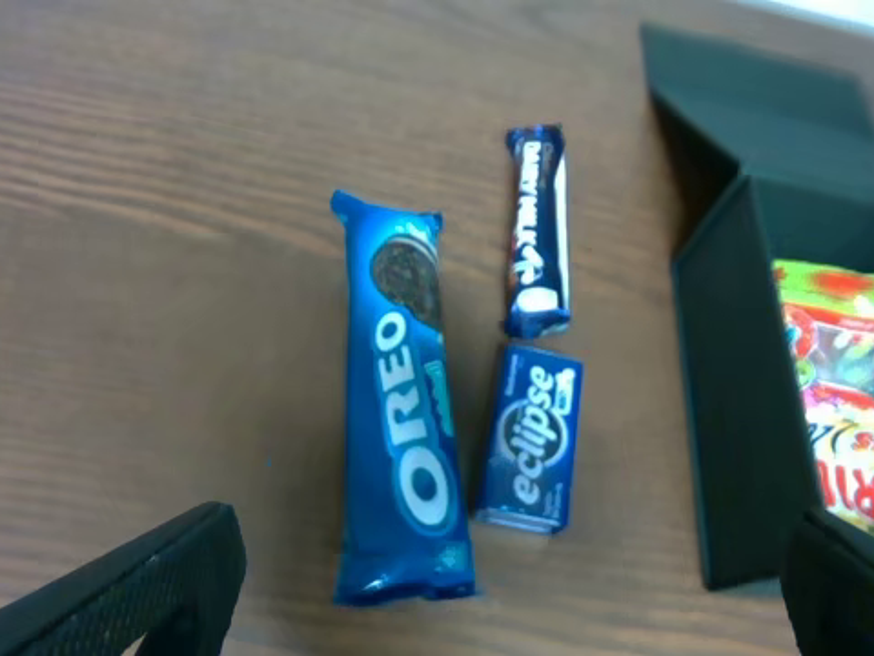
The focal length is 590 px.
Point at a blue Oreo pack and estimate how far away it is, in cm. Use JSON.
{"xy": [405, 534], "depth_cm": 21.2}
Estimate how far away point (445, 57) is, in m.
0.401
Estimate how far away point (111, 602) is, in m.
0.066
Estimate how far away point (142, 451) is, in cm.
23.9
